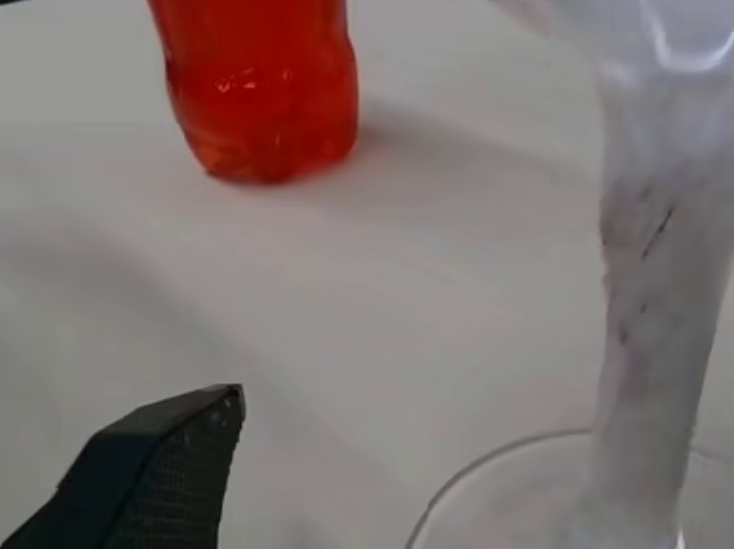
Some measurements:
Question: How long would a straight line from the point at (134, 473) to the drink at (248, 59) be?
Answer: That's roughly 0.192 meters.

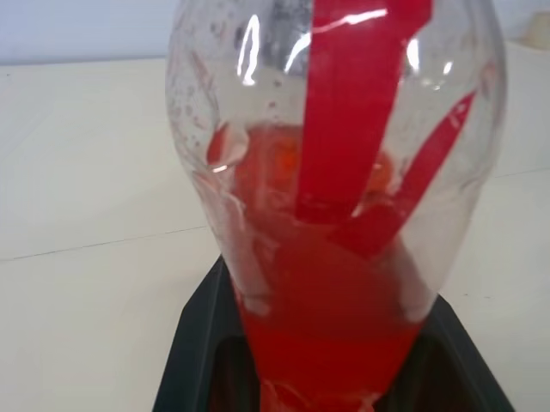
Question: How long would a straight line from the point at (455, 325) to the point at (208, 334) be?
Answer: That's roughly 0.050 meters.

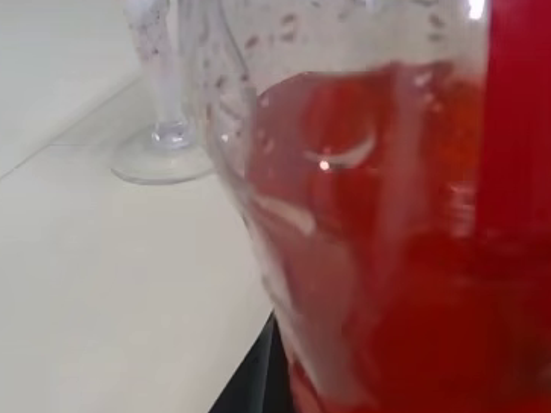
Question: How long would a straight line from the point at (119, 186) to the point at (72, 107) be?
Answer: That's roughly 0.109 meters.

